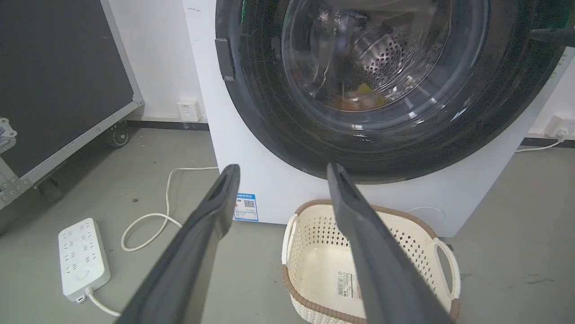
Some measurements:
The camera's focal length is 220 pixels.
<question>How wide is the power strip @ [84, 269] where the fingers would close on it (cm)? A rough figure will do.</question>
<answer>12 cm.</answer>
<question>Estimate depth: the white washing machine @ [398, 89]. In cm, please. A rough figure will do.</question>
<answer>41 cm.</answer>
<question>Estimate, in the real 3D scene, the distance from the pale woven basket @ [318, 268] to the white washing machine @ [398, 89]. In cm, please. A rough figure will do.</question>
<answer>45 cm.</answer>
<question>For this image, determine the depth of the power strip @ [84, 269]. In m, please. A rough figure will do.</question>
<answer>0.53 m.</answer>
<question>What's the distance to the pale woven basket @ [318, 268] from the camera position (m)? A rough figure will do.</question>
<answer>0.55 m.</answer>
